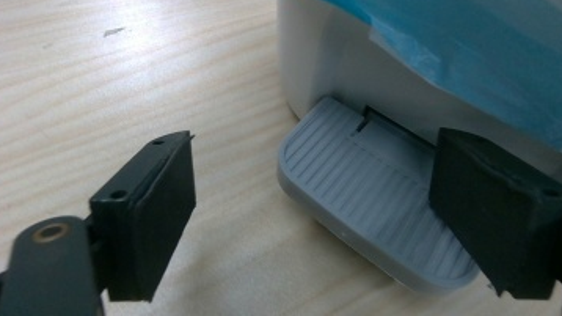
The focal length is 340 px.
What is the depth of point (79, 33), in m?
0.187
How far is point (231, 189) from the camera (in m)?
0.135
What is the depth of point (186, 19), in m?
0.200
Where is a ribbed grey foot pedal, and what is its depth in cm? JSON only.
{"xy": [355, 164], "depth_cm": 11.9}
